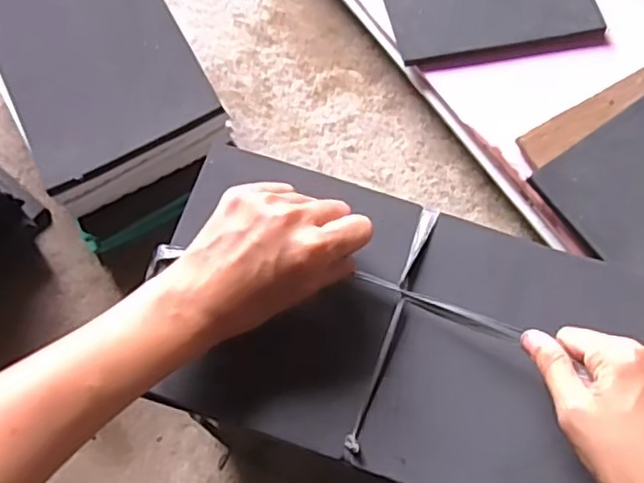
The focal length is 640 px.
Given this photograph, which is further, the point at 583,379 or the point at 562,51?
the point at 562,51

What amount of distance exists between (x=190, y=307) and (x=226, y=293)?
0.065 feet

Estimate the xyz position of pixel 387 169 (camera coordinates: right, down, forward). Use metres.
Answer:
(0.071, -0.079, 0.685)

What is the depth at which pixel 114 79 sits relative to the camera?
56.5 centimetres

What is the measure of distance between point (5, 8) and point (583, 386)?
0.572 metres

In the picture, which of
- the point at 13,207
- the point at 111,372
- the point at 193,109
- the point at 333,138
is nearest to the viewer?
the point at 111,372

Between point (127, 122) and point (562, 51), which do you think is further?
point (562, 51)

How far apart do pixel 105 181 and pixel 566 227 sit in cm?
40.7

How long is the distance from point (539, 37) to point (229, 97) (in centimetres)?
34.7

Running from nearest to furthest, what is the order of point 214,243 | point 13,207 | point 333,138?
point 214,243, point 13,207, point 333,138

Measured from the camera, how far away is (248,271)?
34.5 centimetres

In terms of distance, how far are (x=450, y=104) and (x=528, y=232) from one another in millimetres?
151

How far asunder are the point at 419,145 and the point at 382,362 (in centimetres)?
36.4

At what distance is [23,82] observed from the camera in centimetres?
55.9

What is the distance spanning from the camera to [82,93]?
0.559 meters

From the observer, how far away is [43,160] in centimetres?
52.5

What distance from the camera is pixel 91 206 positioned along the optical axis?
1.871 feet

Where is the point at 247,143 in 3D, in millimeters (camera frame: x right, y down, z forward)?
(-81, -109, 703)

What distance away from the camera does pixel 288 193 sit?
0.376 m

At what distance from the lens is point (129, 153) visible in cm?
53.0

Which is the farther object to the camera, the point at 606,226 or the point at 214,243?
the point at 606,226

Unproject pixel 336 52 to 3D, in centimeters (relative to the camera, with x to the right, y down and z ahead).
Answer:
(1.7, -22.2, 73.5)

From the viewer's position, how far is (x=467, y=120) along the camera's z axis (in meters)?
0.631
